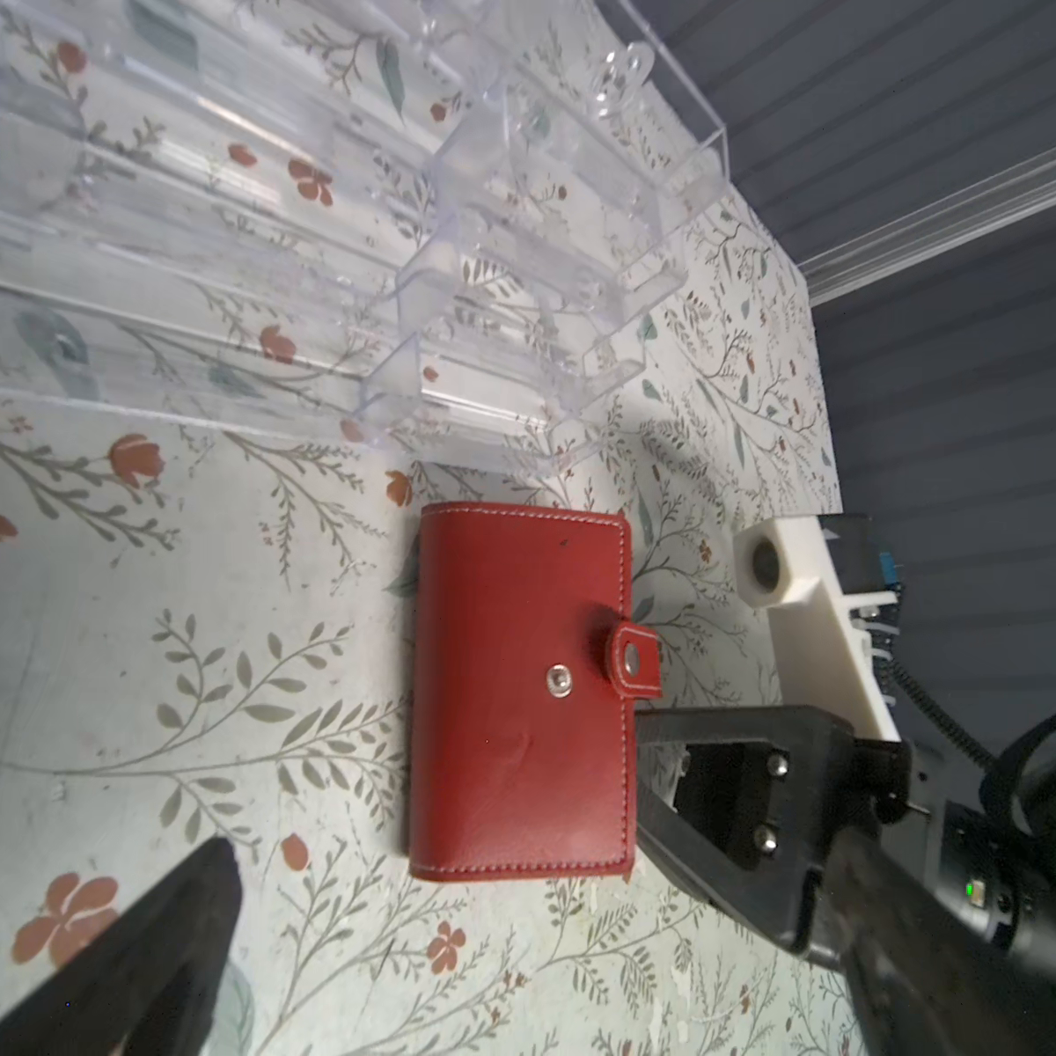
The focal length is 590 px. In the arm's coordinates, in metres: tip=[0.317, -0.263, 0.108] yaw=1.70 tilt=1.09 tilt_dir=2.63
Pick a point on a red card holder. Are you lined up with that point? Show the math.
Red card holder: pixel (538, 665)
Spot straight below the gripper: (261, 819)
Gap right in the picture: about 0.060 m
Gap up in the picture: about 0.038 m
Picture right, in the arm's axes = (cos(yaw), sin(yaw)) = (cos(1.70), sin(1.70)) = (-0.129, 0.992)
Picture up, in the arm's axes = (-sin(yaw), cos(yaw)) = (-0.992, -0.129)
Move = gap right * picture right + gap up * picture up = 0.060 * (-0.129, 0.992) + 0.038 * (-0.992, -0.129) = (-0.045, 0.055) m
New position = tip + move = (0.317, -0.263) + (-0.045, 0.055) = (0.272, -0.208) m
Distance to move = sqrt((-0.045)^2 + 0.055^2) = 0.071 m
Lined up (within 0.02 m)? 0.071 >= 0.02, so no
